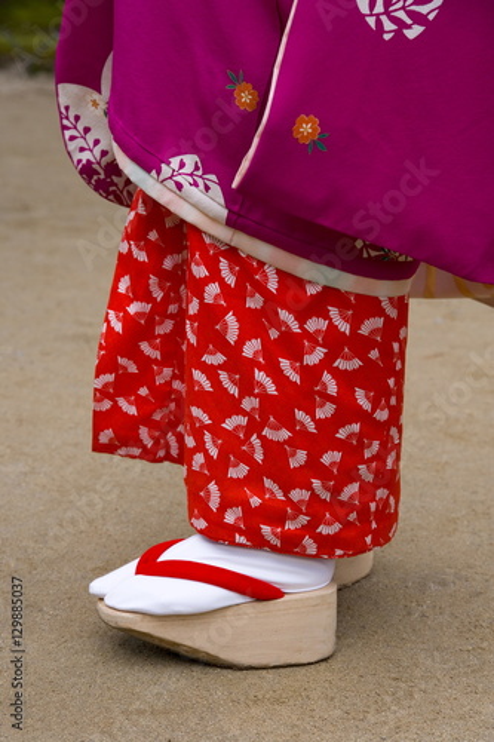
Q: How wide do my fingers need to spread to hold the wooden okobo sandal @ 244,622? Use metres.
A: 0.09 m
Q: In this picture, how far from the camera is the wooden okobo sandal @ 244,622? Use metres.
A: 1.80 m
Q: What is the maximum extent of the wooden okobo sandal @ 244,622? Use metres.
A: 0.22 m
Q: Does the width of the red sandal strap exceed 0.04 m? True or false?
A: False
